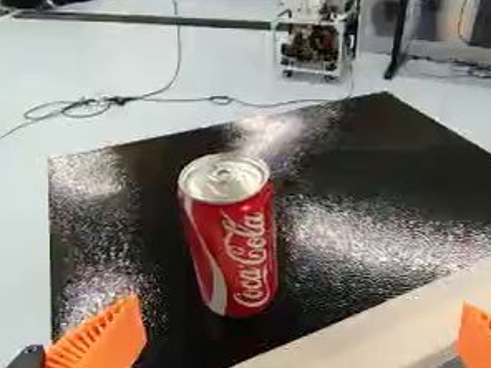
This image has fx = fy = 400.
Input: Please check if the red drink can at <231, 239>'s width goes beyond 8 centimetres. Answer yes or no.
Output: no
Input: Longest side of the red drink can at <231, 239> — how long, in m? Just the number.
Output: 0.114
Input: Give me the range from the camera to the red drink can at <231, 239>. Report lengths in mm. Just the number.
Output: 235
